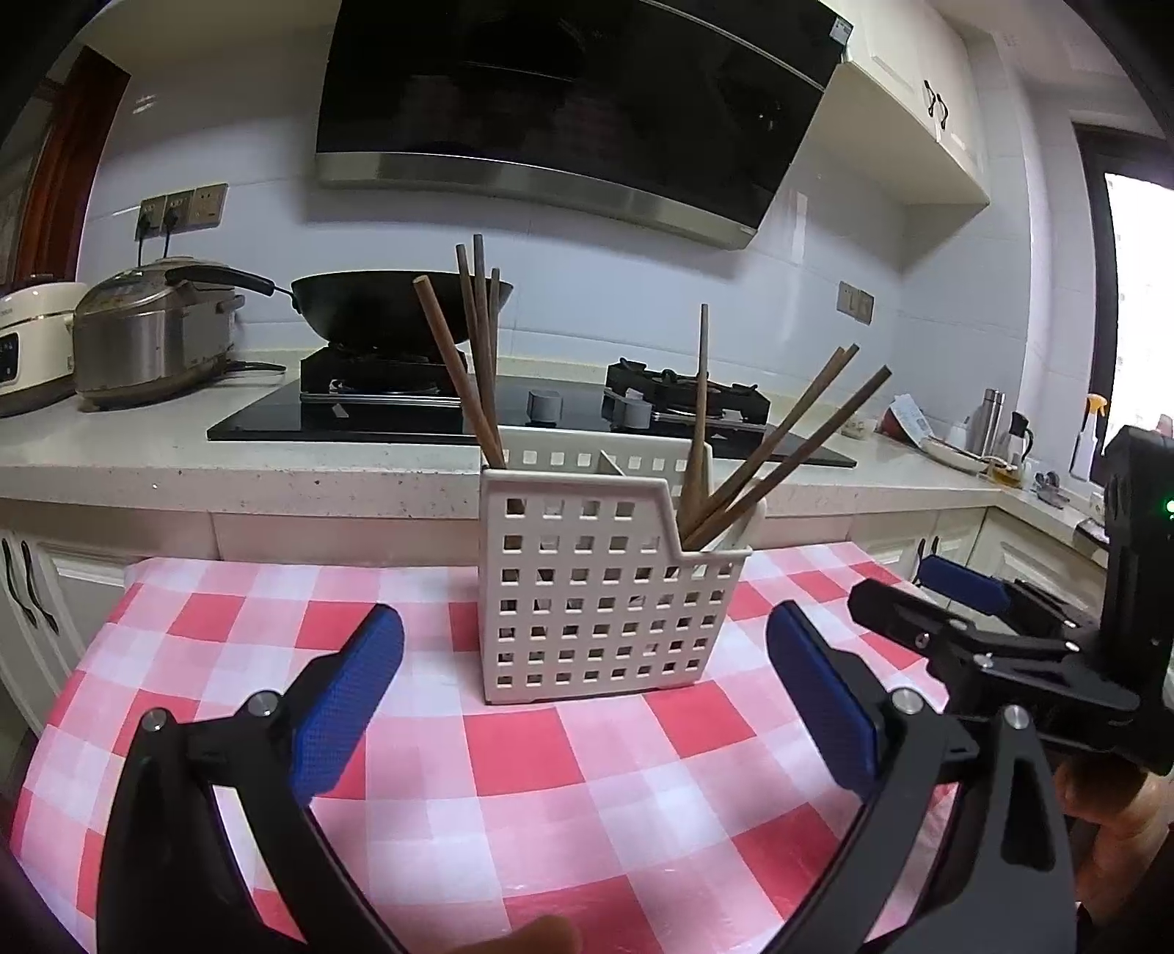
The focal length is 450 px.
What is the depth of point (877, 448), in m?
0.827
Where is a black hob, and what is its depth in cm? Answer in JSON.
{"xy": [367, 419], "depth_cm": 42.0}
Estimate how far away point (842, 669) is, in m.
0.083
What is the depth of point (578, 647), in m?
0.237
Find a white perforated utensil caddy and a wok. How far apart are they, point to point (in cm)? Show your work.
White perforated utensil caddy: pixel (588, 602), depth ≈ 22.6 cm
Wok: pixel (389, 309), depth ≈ 43.8 cm
Gap in the image plane ≈ 33.1 cm
Depth gap = 43.8 − 22.6 = 21.2 cm
Distance = √(gap in the image plane² + depth gap²) = √(33.1² + 21.2²) = 39.3 cm
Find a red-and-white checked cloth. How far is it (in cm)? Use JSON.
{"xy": [558, 764], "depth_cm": 20.8}
